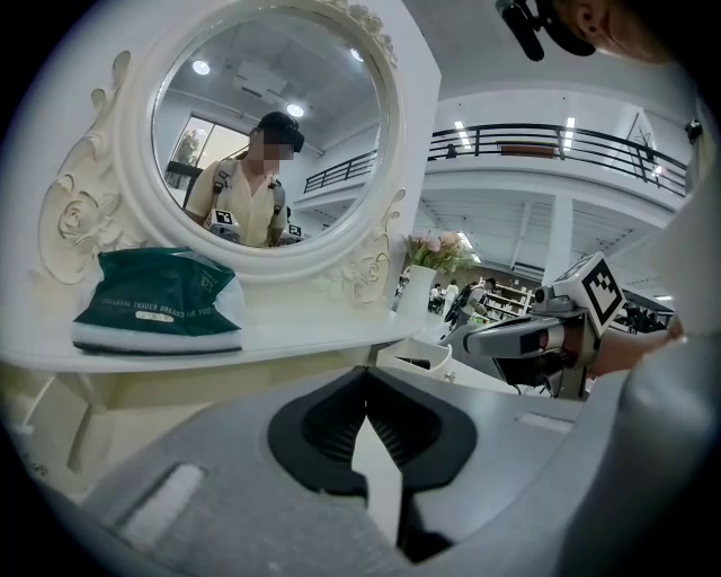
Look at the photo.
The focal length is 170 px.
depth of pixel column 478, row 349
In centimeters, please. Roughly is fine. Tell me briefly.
I'd estimate 15 centimeters.
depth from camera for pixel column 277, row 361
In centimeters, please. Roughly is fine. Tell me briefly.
27 centimeters.
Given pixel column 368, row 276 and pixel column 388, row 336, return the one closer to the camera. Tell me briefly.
I'd say pixel column 388, row 336.
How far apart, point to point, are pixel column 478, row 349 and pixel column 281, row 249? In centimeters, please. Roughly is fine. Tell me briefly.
30 centimeters or so.
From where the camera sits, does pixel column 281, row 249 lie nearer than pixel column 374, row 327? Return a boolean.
true
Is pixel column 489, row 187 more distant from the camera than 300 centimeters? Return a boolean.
false
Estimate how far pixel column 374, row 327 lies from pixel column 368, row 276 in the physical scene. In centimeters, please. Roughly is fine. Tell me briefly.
About 12 centimeters, straight-line.
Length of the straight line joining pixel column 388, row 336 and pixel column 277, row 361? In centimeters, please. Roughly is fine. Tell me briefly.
Estimated: 21 centimeters.
